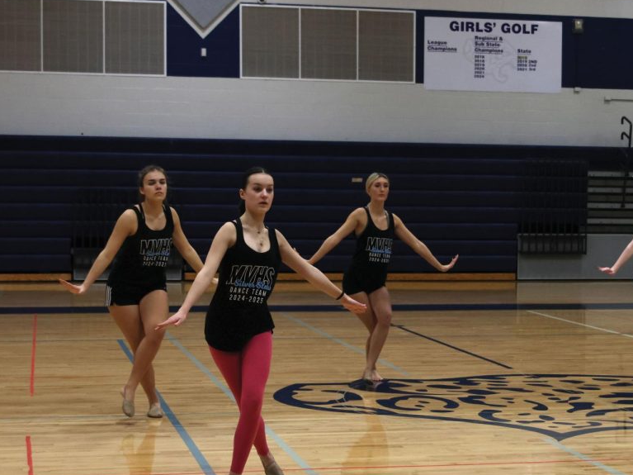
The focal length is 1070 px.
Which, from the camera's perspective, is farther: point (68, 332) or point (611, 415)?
point (68, 332)

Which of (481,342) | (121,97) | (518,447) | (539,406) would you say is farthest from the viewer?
(121,97)

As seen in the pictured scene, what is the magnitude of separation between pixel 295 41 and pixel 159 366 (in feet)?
35.8

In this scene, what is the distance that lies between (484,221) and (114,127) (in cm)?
690

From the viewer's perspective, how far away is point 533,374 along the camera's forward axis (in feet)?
30.1

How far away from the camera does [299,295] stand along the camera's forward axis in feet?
57.2

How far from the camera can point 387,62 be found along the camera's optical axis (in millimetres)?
19887

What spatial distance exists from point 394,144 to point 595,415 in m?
12.6

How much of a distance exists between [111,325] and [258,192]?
7.93 meters

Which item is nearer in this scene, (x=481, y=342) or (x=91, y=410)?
(x=91, y=410)

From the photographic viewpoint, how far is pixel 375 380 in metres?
8.75

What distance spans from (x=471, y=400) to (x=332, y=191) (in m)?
11.6

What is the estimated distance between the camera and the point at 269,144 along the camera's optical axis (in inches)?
761

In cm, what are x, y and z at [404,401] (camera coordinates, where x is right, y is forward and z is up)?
(66, 801, -122)

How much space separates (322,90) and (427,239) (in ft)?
11.0

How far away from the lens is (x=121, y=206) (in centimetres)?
1884

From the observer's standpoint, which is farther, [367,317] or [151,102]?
[151,102]

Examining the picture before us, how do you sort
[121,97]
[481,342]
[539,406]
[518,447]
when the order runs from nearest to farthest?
[518,447], [539,406], [481,342], [121,97]

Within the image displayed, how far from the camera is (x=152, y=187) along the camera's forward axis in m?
7.15

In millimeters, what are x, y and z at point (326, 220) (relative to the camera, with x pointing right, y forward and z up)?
(180, 19375, 312)

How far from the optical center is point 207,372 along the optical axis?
949cm

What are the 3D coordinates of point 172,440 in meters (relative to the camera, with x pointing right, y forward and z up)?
(-0.89, 6.69, -1.25)

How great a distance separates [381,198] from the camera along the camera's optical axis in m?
8.76
